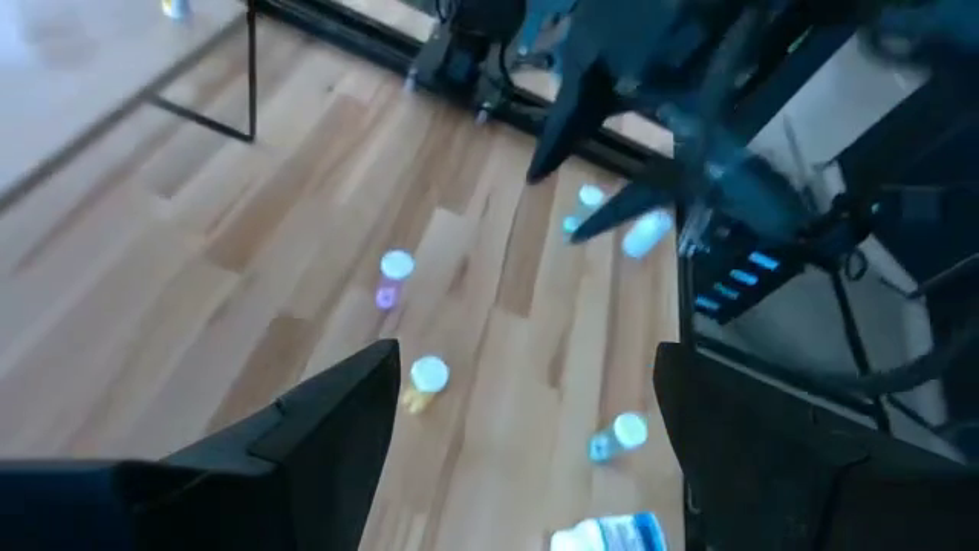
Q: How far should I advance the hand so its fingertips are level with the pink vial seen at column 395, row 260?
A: around 30.7 cm
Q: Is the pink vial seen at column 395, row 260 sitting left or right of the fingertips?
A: left
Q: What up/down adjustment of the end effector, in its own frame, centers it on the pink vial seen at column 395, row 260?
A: down by 7.4 cm
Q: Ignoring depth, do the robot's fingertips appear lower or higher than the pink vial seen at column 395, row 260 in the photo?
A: lower
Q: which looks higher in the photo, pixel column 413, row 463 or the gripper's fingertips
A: the gripper's fingertips
